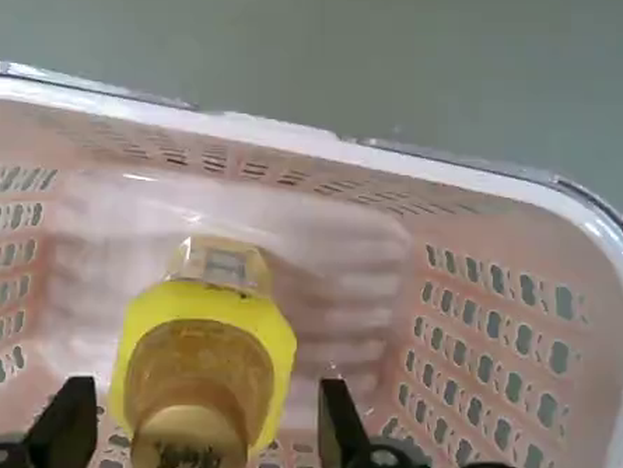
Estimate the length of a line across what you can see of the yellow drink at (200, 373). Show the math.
Actual span ≈ 5.8 cm
Endpoints: (117, 355), (286, 393)
Apparent span = √((286 − 117)² + (393 − 355)²) = 173 px
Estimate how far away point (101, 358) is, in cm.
35.3
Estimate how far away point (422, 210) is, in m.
0.287
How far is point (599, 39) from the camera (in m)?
0.348
